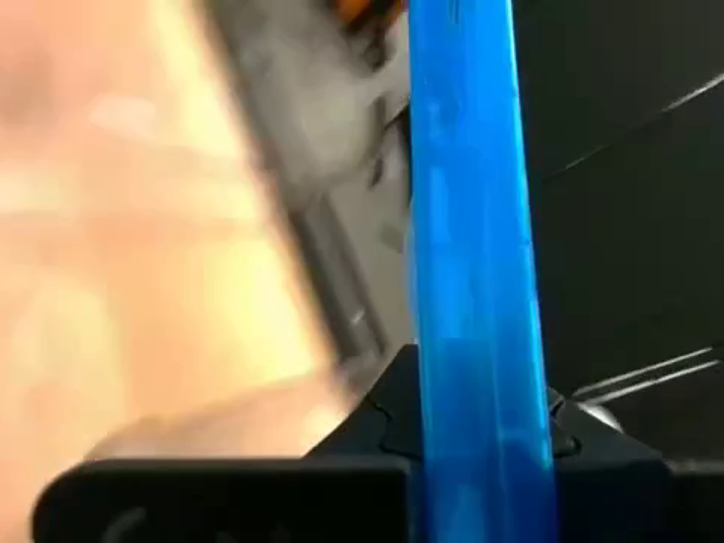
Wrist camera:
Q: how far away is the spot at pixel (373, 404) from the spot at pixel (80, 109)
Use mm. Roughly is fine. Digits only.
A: 346
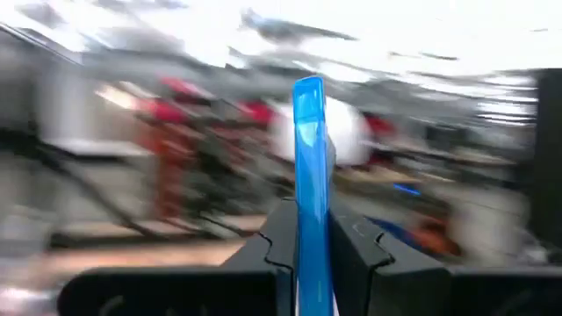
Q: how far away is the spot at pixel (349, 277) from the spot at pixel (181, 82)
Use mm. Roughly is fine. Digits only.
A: 4327
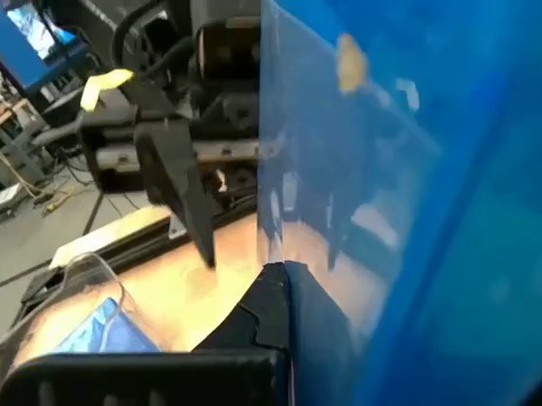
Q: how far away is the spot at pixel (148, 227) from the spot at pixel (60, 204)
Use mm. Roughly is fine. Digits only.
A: 3343
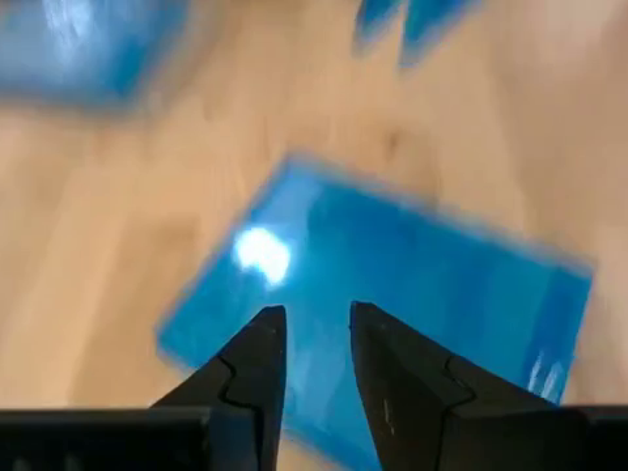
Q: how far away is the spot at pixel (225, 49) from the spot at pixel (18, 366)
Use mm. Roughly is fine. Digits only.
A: 268
